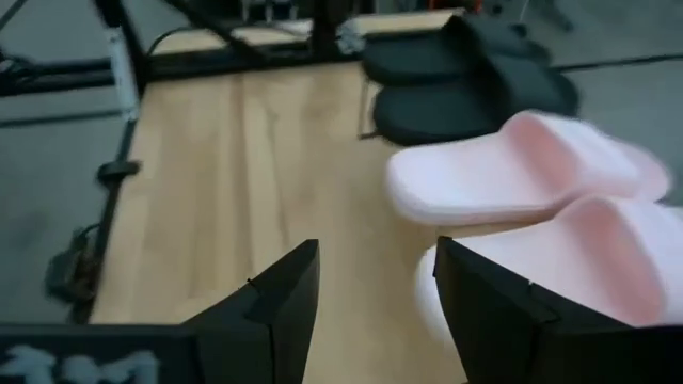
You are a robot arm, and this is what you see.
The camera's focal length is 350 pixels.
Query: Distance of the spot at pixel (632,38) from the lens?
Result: 249.5 cm.
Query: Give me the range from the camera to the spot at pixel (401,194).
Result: 28.2 cm.
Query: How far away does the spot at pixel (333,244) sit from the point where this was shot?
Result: 45.3 cm.
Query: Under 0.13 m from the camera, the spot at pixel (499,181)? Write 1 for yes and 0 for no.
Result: 0
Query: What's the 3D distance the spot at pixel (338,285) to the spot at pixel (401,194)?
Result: 18.3 cm.
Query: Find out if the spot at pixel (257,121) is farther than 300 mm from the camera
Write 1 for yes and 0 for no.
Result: 1
